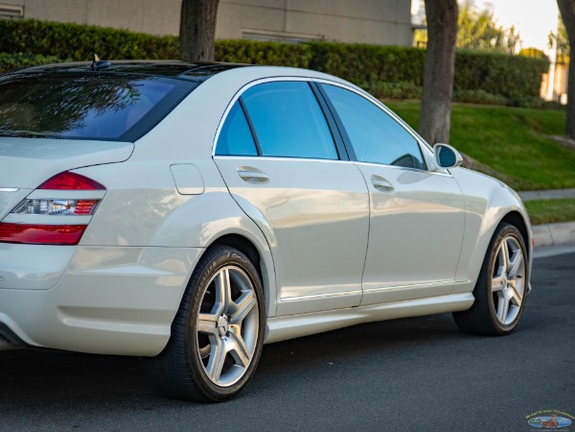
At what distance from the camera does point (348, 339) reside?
24.5ft

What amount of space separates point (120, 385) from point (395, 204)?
1901mm

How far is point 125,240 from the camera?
484cm

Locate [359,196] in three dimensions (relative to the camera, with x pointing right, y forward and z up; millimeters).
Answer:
(393, 6238, 107)

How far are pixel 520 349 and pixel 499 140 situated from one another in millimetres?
17302

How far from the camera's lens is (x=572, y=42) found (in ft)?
83.0

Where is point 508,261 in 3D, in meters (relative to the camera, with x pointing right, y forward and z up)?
(1.49, 7.73, -0.31)

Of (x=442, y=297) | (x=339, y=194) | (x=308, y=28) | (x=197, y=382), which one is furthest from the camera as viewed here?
(x=308, y=28)

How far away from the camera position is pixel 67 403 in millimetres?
5254

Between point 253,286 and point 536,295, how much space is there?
15.8 ft

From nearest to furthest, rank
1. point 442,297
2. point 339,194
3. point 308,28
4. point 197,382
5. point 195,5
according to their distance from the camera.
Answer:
point 197,382 → point 339,194 → point 442,297 → point 195,5 → point 308,28

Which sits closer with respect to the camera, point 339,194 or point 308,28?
point 339,194

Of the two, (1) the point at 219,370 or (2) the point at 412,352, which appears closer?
(1) the point at 219,370

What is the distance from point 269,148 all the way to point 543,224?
9.08 m

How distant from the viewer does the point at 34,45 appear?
18938 mm

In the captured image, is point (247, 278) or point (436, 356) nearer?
point (247, 278)

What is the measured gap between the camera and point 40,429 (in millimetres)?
4762

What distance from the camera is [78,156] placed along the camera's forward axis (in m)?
4.80

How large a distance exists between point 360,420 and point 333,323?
1044 mm

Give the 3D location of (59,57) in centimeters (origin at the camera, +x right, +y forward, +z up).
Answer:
(-380, 1920, 265)

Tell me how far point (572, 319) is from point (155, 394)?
402cm

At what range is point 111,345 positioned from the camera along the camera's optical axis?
193 inches

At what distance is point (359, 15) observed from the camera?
92.2 ft
